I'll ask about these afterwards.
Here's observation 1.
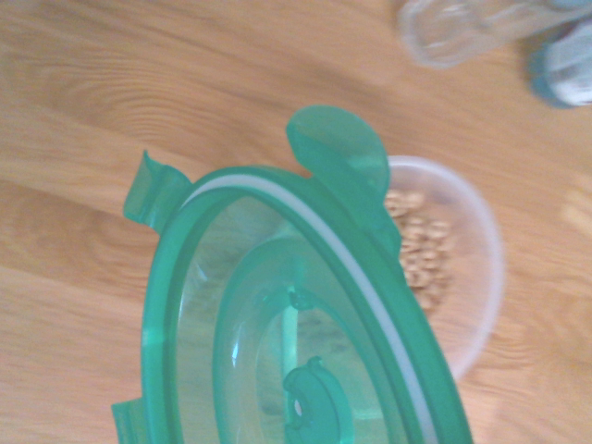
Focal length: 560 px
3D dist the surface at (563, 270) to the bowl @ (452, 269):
13 centimeters
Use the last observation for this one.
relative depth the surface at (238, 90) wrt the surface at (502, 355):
-8 centimeters
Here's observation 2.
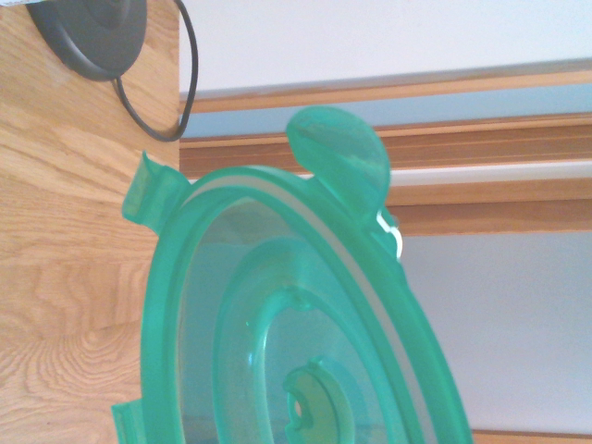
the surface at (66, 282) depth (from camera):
44 centimeters
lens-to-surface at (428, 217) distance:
241 centimeters
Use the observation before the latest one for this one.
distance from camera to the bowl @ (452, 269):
46 centimeters
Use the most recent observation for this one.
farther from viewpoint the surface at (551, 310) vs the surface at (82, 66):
the surface at (551, 310)
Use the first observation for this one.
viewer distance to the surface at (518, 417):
51 centimeters
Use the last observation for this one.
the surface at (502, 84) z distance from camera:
99 centimeters
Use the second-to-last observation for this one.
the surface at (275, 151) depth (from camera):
43 centimeters
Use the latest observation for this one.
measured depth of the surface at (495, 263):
235 centimeters
